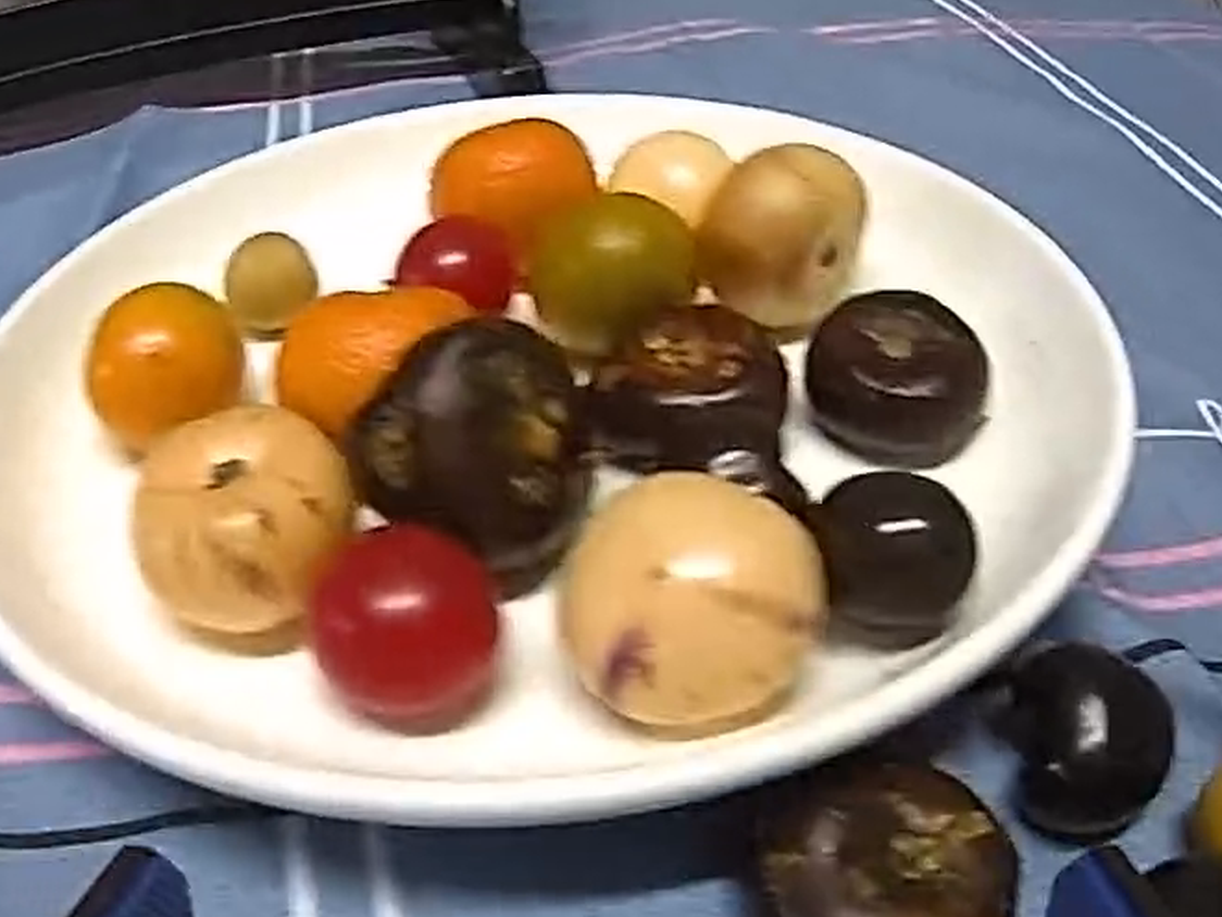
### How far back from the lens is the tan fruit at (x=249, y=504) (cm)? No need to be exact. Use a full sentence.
The depth of the tan fruit at (x=249, y=504) is 19 cm.

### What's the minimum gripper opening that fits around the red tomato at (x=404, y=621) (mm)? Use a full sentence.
For the red tomato at (x=404, y=621), the width is 30 mm.

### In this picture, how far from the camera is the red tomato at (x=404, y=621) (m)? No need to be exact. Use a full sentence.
The camera sees the red tomato at (x=404, y=621) at a depth of 0.17 m.

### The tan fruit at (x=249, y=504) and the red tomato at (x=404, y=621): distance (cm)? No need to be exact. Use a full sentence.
The tan fruit at (x=249, y=504) and the red tomato at (x=404, y=621) sit about 4 cm from each other.

